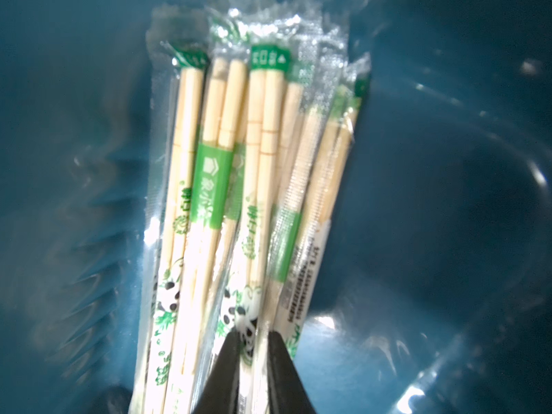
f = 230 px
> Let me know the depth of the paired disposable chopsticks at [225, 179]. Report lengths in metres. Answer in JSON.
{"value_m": 0.079}
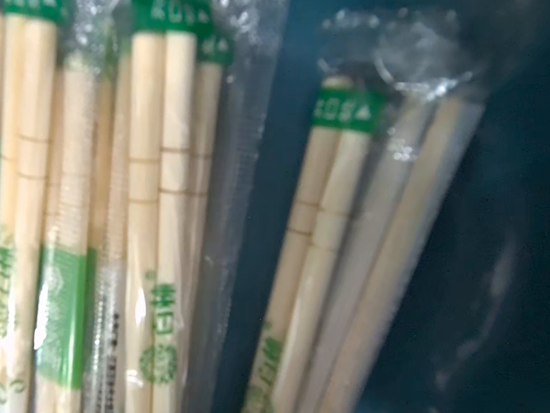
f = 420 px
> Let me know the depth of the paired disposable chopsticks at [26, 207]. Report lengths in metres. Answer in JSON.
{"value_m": 0.065}
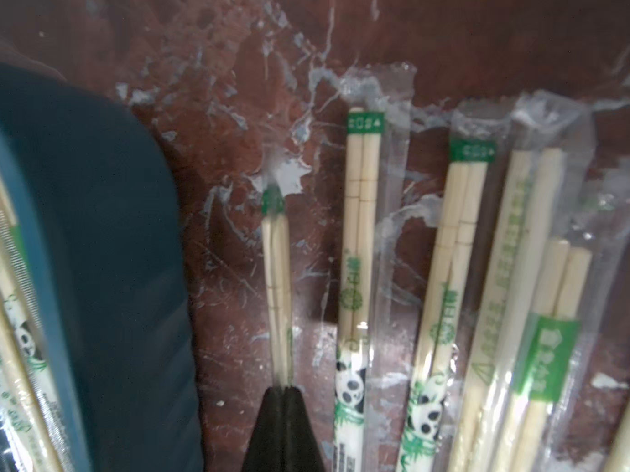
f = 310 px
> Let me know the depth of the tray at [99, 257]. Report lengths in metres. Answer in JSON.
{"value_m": 0.068}
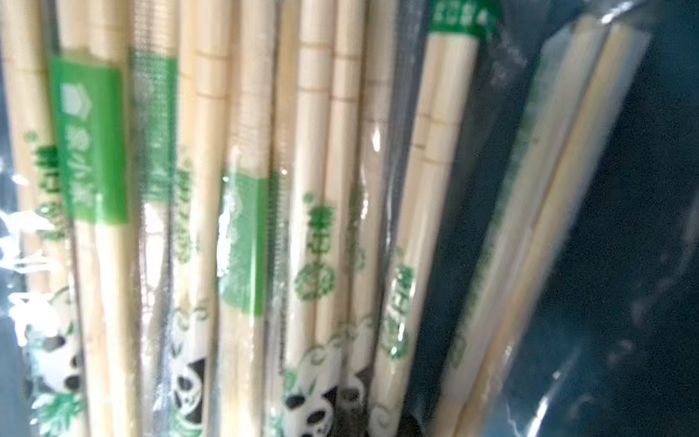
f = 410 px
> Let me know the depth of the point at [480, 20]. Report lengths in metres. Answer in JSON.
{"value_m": 0.060}
